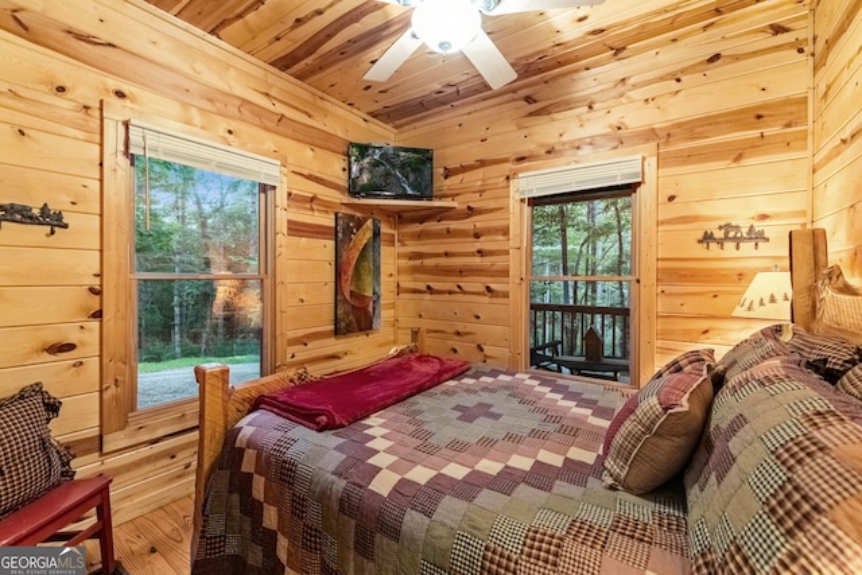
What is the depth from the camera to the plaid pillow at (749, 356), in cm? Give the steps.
Edges: (717, 367), (784, 337)
Actual span across the view ≈ 25.5 cm
Span in pixels = √((784 - 717)² + (367 - 337)²) = 73 px
Focal length ≈ 370 px
Depth = focal length · actual span / span in pixels = 370 · 25.5 / 73 = 129.2 cm
